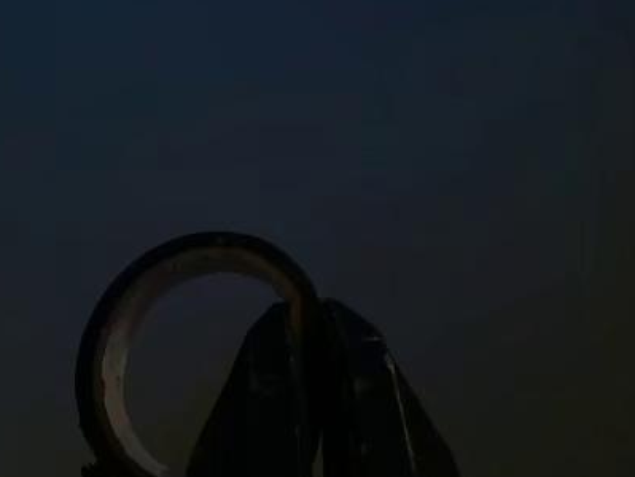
* **camera depth of the surface at 371,445:** 76 millimeters
* **range the surface at 371,445 to the surface at 365,433:** 2 millimeters
* **camera depth of the surface at 250,403:** 82 millimeters
* **closer one (the surface at 382,447, the surface at 121,473):** the surface at 382,447
* **measured depth of the surface at 209,441:** 80 millimeters
* **distance from the surface at 209,441 to the surface at 382,447:** 21 millimeters
* **real distance the surface at 121,473 to the surface at 250,403:** 33 millimeters
* **range to the surface at 365,433:** 77 millimeters
